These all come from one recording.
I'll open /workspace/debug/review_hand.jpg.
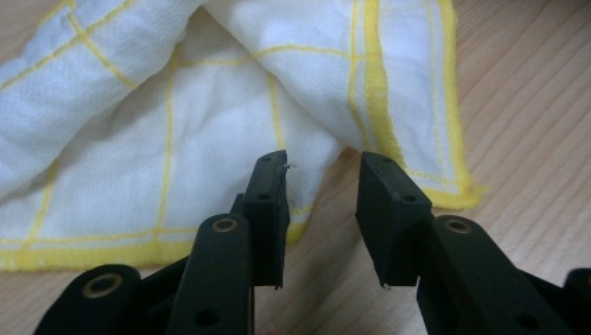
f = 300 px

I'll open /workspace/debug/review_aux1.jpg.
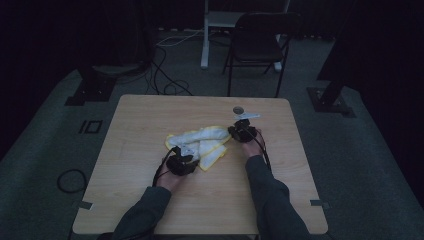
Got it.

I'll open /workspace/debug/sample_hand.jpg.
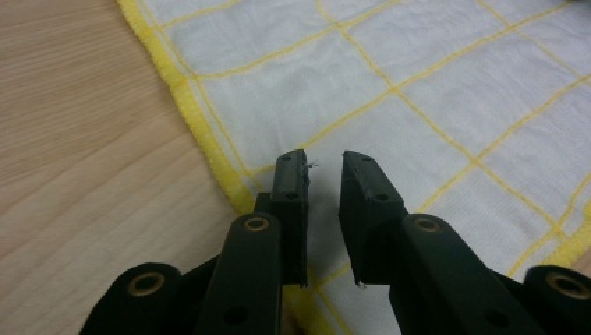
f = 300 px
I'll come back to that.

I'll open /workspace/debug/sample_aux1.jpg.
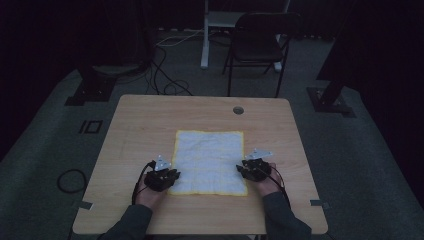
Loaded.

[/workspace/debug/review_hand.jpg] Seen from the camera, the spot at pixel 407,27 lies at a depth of 14.5 cm.
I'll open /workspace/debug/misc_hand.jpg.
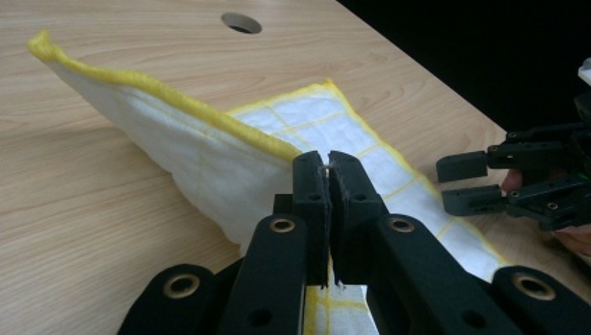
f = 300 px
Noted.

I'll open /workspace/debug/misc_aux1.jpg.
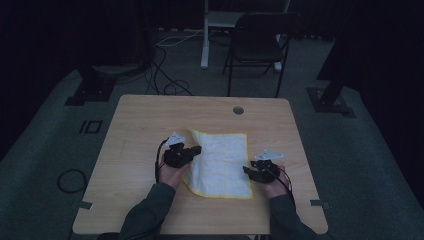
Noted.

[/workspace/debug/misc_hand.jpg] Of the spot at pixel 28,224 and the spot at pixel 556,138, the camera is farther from the spot at pixel 556,138.
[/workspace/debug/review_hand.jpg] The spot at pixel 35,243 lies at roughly 10.8 cm from the camera.
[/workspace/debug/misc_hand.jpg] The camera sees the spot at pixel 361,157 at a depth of 27.3 cm.
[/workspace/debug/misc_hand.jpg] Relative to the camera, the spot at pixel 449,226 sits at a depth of 25.1 cm.
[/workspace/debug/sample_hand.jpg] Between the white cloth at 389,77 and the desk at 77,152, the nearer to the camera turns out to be the desk.
